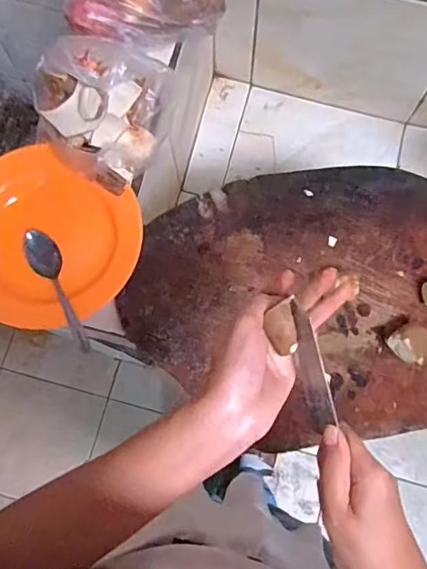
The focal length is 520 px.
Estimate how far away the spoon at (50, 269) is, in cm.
58.0
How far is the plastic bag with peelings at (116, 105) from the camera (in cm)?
57.8
